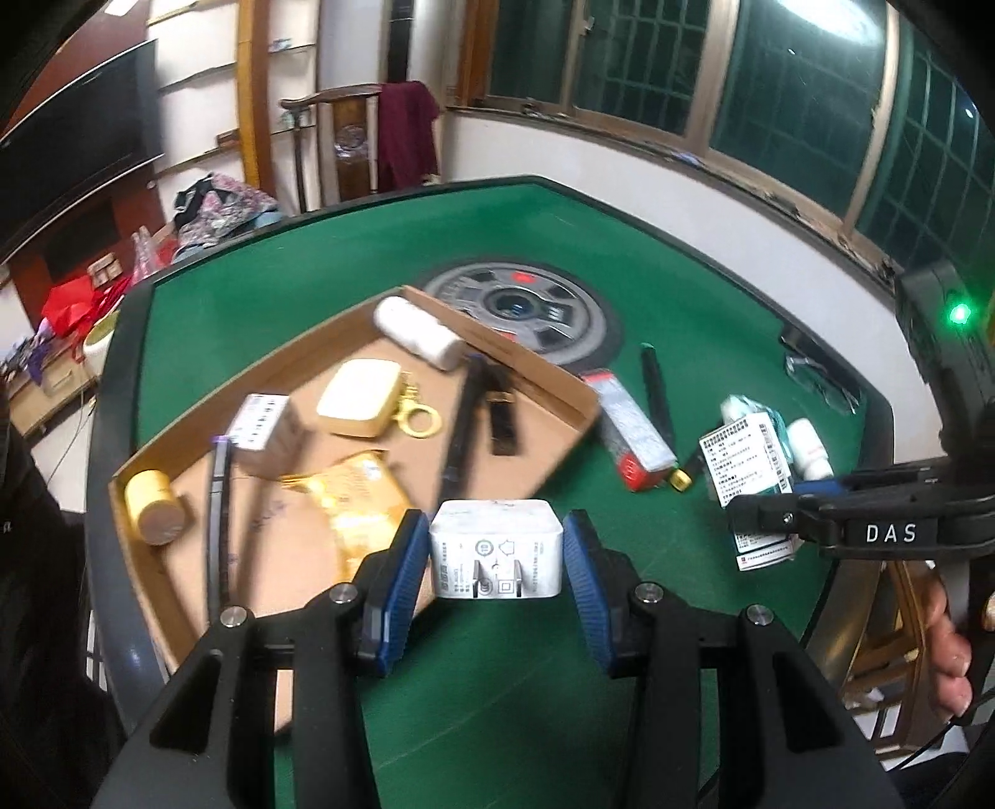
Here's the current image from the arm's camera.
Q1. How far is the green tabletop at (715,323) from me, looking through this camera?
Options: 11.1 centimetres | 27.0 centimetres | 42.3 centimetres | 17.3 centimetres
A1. 42.3 centimetres

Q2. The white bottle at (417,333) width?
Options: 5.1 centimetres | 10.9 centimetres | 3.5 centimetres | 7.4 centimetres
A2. 3.5 centimetres

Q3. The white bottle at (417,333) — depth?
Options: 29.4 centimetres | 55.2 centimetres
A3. 29.4 centimetres

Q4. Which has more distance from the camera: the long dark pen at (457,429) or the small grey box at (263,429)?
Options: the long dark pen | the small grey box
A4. the long dark pen

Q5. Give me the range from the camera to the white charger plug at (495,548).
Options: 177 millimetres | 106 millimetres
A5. 106 millimetres

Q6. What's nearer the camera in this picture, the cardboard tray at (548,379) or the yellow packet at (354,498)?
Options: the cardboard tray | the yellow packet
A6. the yellow packet

